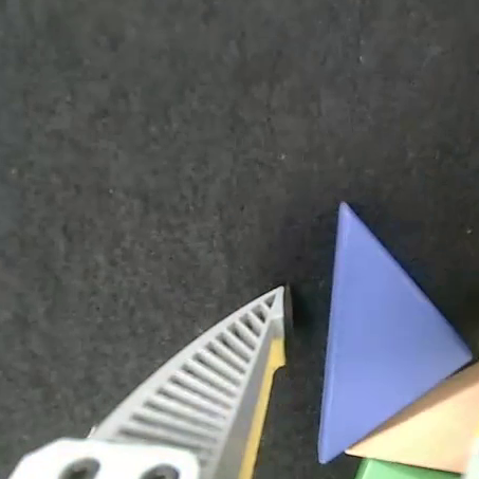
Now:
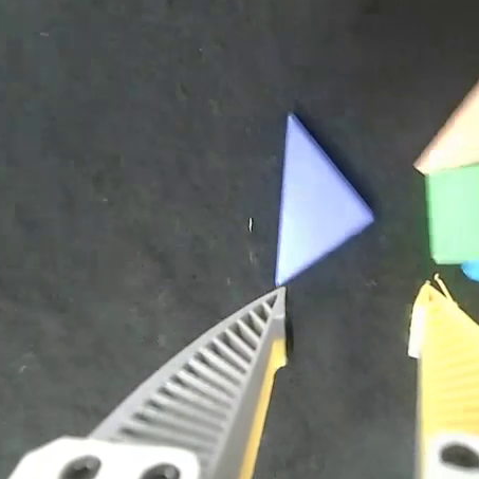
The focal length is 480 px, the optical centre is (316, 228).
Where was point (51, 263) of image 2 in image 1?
out of view
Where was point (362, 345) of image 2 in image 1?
out of view
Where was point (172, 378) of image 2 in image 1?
on the gripper
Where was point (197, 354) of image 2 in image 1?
on the gripper
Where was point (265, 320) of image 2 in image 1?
on the gripper
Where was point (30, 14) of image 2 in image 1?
out of view
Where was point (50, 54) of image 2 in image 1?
out of view
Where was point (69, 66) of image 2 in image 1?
out of view
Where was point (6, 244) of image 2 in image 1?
out of view
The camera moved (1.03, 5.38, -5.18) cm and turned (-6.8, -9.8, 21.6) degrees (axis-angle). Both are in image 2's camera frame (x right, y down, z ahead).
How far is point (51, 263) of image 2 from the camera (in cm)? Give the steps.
In image 1: out of view, so can't triangulate
Depth by eye ~ 19.3 cm
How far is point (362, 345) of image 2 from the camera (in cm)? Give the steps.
In image 1: out of view, so can't triangulate
Depth by eye ~ 20.8 cm
